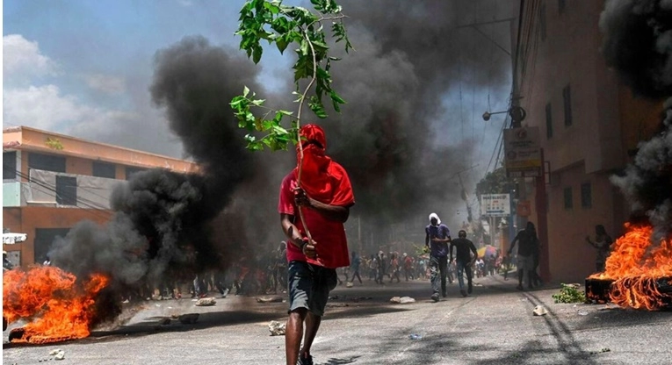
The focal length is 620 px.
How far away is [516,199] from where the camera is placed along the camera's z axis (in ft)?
82.2

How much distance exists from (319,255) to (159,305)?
8.08 m

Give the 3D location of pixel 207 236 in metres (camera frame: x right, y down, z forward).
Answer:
(-1.92, 0.81, 9.31)

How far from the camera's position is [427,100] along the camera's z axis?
607 inches

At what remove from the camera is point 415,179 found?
15273 millimetres

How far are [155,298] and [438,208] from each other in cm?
2065

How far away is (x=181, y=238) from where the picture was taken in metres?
8.70

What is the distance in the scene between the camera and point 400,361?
4.39 meters

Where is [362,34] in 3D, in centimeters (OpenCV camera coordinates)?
(60, -336, 1412)

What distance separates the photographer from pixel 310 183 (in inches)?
155

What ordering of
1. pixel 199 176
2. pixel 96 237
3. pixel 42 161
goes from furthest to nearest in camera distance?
pixel 42 161, pixel 199 176, pixel 96 237

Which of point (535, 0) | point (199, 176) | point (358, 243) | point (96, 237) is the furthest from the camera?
point (358, 243)

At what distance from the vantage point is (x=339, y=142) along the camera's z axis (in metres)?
11.4

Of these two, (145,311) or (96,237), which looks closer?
(96,237)

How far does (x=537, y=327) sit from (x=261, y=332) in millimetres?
2777

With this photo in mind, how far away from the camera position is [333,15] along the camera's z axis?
4.52 meters

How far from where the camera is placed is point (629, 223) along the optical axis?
25.8ft

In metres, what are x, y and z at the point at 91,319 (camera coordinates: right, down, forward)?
(-2.85, 1.61, 7.26)

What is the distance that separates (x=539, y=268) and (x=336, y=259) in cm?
1443

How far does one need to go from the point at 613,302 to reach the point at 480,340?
2.62 metres

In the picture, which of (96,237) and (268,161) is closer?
(96,237)

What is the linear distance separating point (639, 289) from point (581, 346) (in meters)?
2.10

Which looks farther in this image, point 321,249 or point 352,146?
point 352,146
